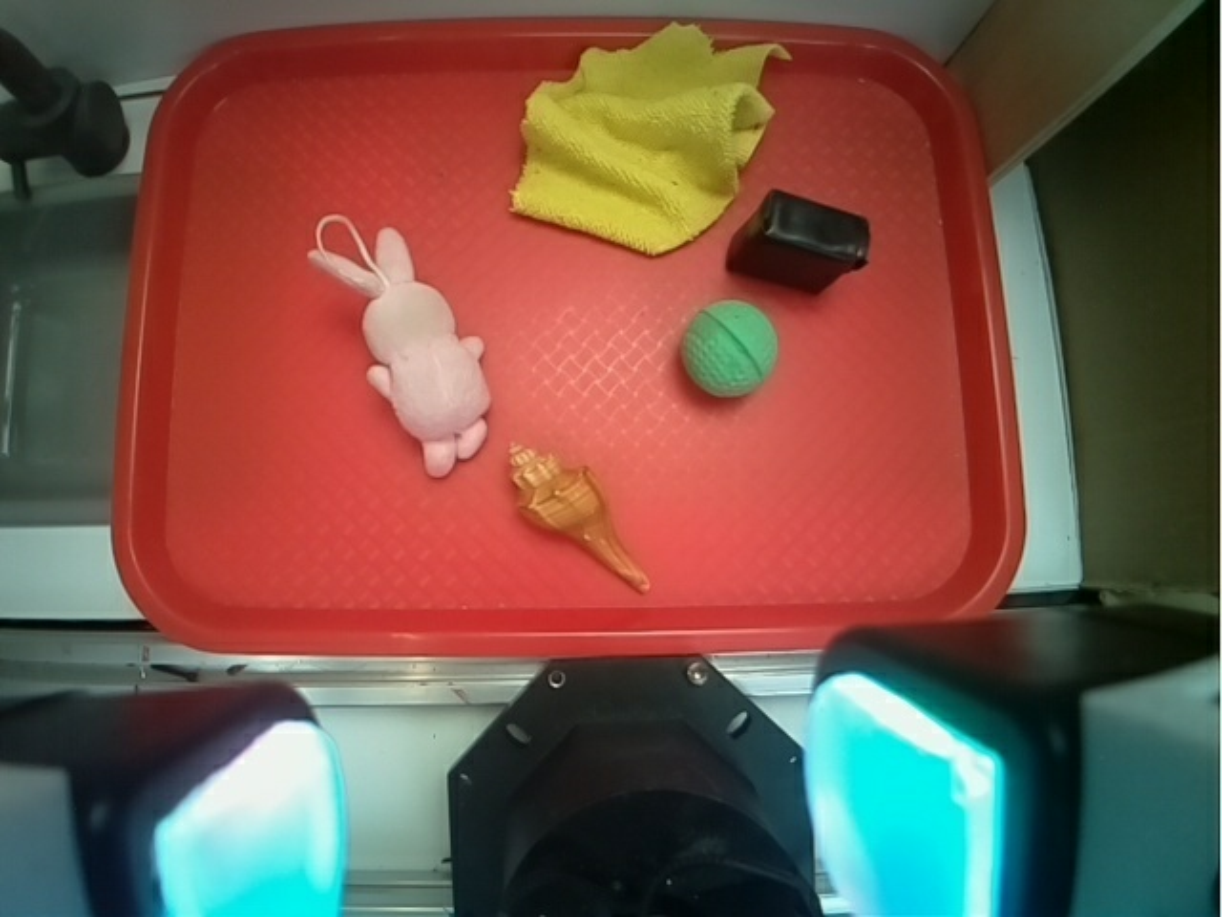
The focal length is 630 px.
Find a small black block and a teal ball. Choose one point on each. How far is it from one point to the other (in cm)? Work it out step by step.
Small black block: at (800, 241), depth ≈ 26.1 cm
Teal ball: at (726, 348), depth ≈ 25.8 cm
Difference across the image ≈ 5.6 cm
Depth difference = 26.1 − 25.8 = 0.3 cm
Straight-line distance = √(difference across the image² + depth difference²) = √(5.6² + 0.3²) = 5.6 cm
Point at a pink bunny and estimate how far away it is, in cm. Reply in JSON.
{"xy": [424, 365], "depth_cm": 25.3}
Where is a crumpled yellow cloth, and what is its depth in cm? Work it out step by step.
Position in the image: (648, 134)
Edge pixels: (527, 98), (749, 159)
Size in the image = √((749 − 527)² + (159 − 98)²) = 230 px
Actual size ≈ 10.7 cm
Depth = focal length × actual size ÷ size in the image = 630 × 10.7 ÷ 230 = 29.3 cm
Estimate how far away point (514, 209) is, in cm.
29.2
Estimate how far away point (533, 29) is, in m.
0.296
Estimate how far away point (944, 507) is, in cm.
29.0
